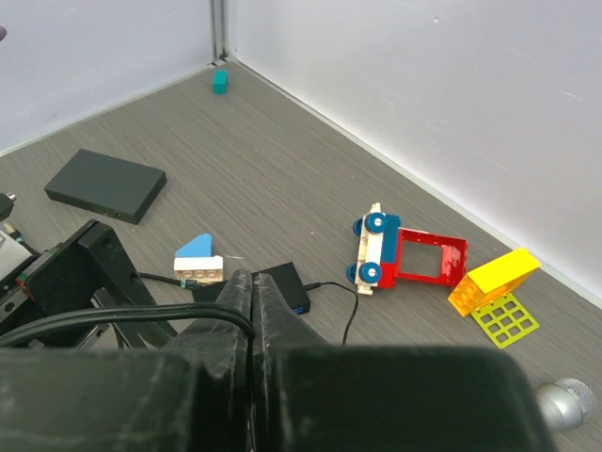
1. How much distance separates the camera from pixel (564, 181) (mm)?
568 mm.
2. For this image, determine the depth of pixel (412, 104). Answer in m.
It's 0.672 m away.
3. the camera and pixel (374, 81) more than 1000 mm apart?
no
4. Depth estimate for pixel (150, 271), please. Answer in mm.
544 mm, roughly.
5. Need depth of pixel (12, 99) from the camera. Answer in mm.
Estimated at 689 mm.
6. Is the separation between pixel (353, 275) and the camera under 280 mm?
no
